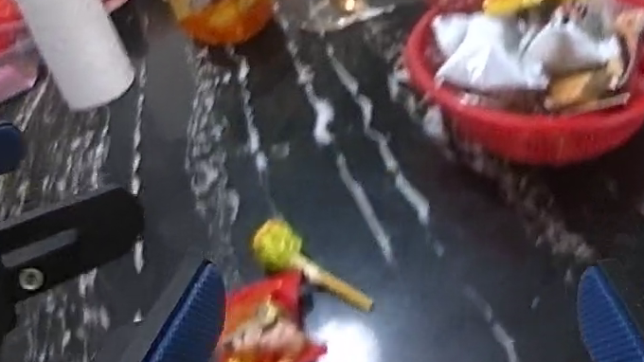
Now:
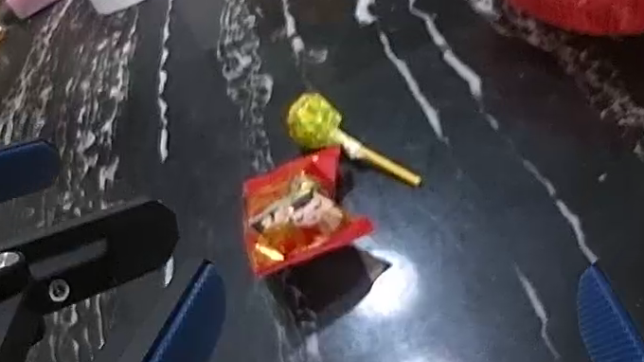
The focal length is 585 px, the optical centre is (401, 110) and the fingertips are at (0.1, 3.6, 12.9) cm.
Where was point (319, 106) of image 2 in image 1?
[282, 233]
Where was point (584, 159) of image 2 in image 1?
[519, 285]
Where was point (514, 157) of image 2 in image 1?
[456, 284]
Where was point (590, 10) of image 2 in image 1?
[529, 143]
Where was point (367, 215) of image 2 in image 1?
[325, 337]
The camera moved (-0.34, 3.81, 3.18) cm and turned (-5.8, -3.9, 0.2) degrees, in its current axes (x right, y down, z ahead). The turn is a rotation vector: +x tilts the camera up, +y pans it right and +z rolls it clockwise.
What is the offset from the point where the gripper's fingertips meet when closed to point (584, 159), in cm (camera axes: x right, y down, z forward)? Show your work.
Match in image 1: (519, 285)
Lens distortion: too large to triangulate
Depth: about 26.0 cm
Right of the camera: about 8.4 cm
Down from the camera: about 2.3 cm
From the fingertips = (right, down, depth) - fingertips = (8.4, 2.3, 26.0) - (0.1, 3.6, 12.9) = (8.3, -1.3, 13.1) cm
If I closed now, would that point be between the fingertips? no
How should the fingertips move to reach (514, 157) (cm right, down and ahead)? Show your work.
Match in image 1: (456, 284)
Lens distortion: too large to triangulate
Depth: about 27.0 cm
Right of the camera = (x - centre x) * depth / focal length = (514 - 401) * 27.0 / 585 = 5.2 cm
Down from the camera = (y - centre y) * depth / focal length = (157 - 110) * 27.0 / 585 = 2.2 cm
From the fingertips = (right, down, depth) - fingertips = (5.2, 2.2, 27.0) - (0.1, 3.6, 12.9) = (5.1, -1.4, 14.1) cm
If I closed now, would that point be between the fingertips? no
